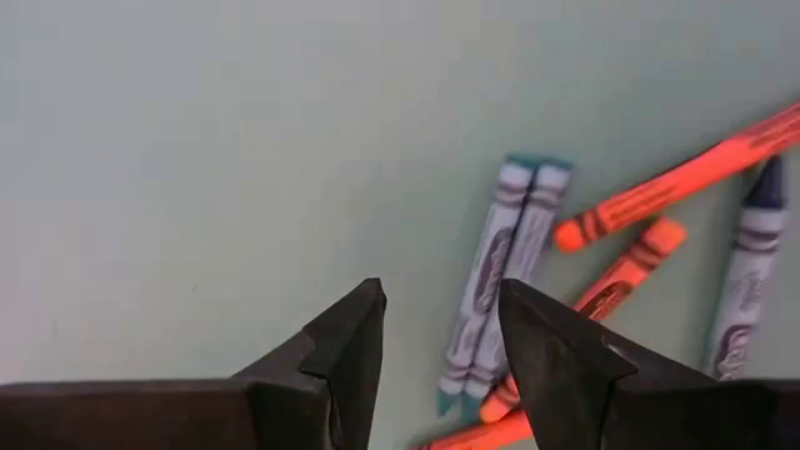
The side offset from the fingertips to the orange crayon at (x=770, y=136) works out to 8.1 centimetres right.
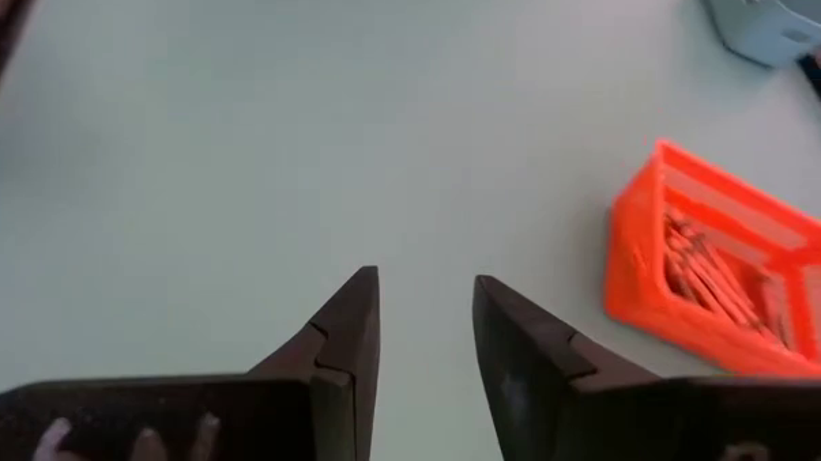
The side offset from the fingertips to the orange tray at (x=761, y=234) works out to 24.4 centimetres right.
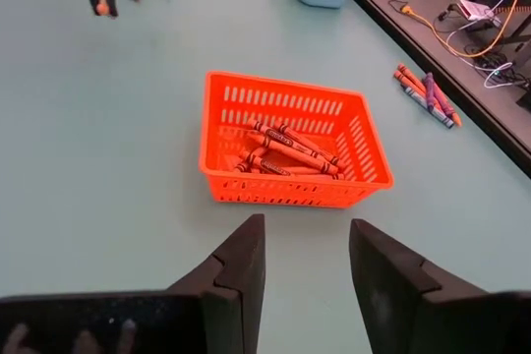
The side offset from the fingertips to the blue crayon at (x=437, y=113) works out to 19.3 centimetres right.
